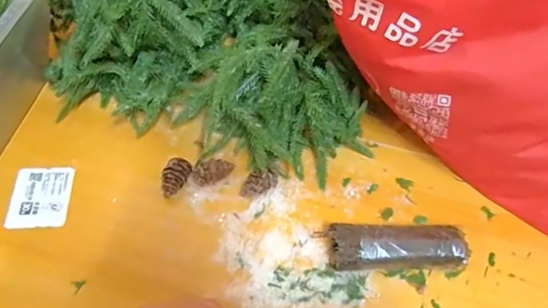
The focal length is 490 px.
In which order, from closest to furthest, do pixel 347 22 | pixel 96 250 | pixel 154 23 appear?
pixel 347 22, pixel 96 250, pixel 154 23

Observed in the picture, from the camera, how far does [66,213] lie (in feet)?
1.392

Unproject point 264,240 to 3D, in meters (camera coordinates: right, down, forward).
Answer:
(-0.008, 0.073, 0.415)

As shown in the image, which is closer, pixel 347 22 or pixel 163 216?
pixel 347 22

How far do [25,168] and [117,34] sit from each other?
5.82 inches

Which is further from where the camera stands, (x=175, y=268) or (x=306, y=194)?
(x=306, y=194)

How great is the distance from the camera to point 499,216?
0.442 meters

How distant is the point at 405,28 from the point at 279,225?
0.626 feet

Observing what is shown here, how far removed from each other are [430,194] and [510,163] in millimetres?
74

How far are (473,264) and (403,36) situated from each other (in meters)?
0.205

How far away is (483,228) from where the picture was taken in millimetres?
435

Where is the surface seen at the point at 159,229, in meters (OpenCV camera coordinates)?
(-0.099, 0.065, 0.420)

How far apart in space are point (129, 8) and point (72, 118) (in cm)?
13.1

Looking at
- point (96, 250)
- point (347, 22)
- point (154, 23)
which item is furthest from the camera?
point (154, 23)

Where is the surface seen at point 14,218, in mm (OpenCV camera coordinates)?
(-221, 55, 416)

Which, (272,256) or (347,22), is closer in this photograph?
(347,22)

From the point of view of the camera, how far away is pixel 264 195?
0.438 m

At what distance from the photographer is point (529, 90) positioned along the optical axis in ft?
1.212

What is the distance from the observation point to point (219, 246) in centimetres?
41.0

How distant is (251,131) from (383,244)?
5.67 inches

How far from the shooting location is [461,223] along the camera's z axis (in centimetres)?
43.5

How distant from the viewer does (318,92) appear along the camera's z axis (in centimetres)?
44.9

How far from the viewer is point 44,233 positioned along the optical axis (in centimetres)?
41.2
